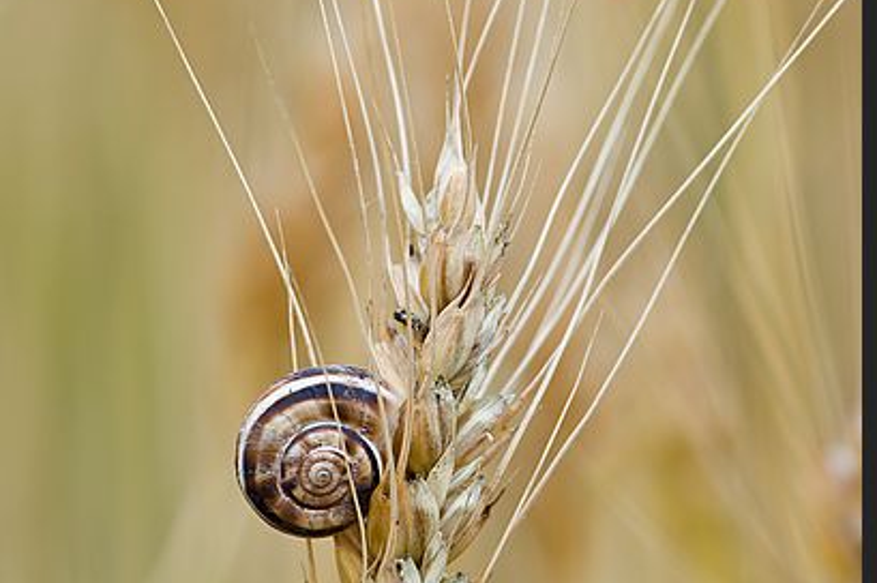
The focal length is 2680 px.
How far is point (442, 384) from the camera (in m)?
0.270
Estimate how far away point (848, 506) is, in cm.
35.8
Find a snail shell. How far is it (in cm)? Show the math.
Pixel: (314, 451)
Opposite edges: (281, 530), (348, 367)
Span in the image = √((348 − 281)² + (530 − 367)²) = 176 px
Real span ≈ 1.8 cm
Depth = focal length × real span / span in the image = 2680 × 1.8 / 176 = 27.4 cm
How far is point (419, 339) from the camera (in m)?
0.272
